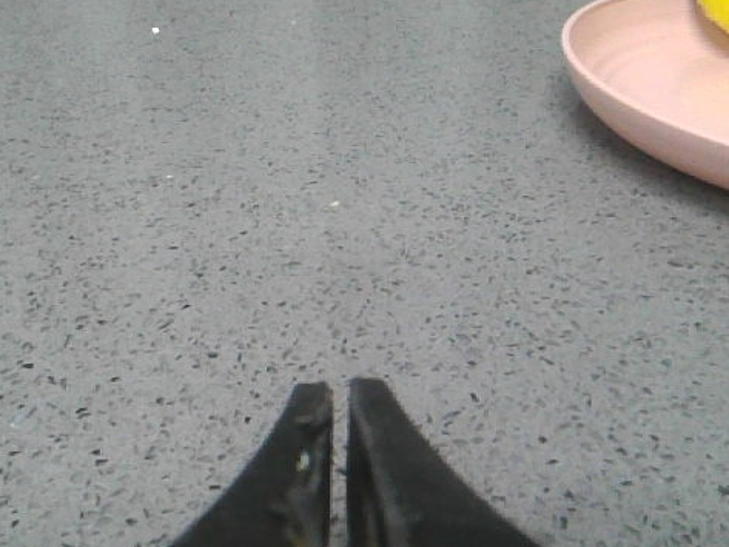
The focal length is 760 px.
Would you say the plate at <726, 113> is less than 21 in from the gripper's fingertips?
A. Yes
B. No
A

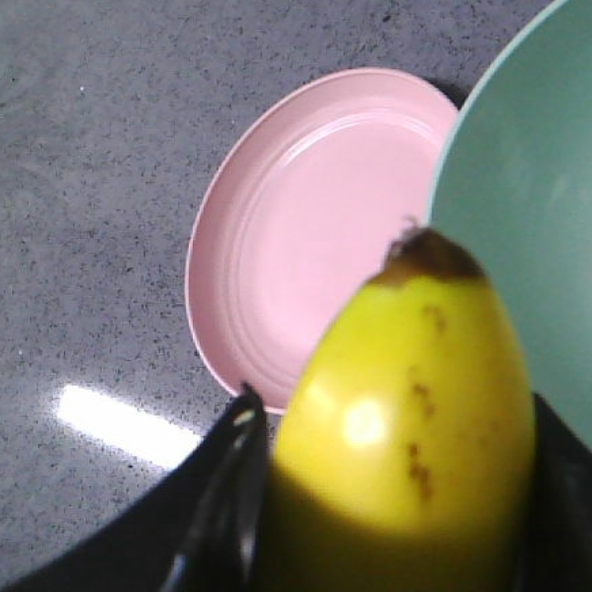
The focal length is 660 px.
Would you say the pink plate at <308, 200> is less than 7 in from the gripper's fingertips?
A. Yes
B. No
B

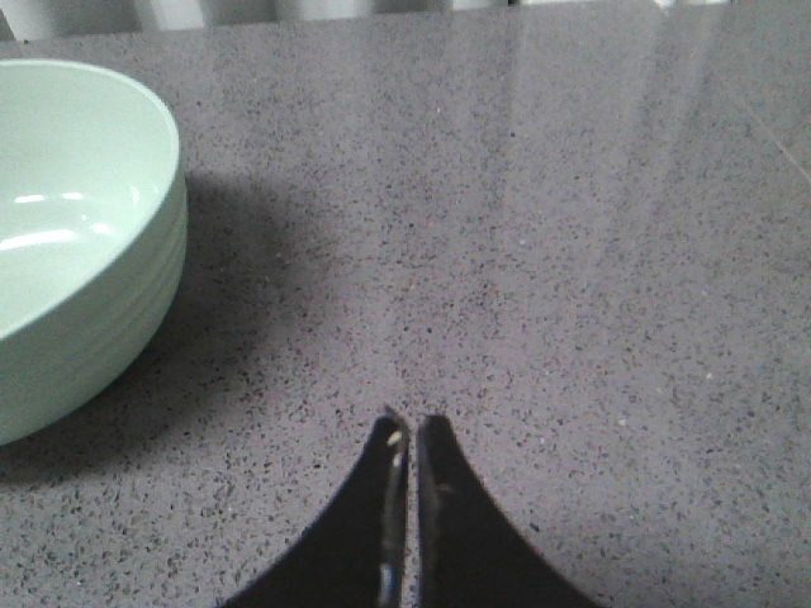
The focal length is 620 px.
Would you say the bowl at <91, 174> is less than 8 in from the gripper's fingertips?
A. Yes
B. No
B

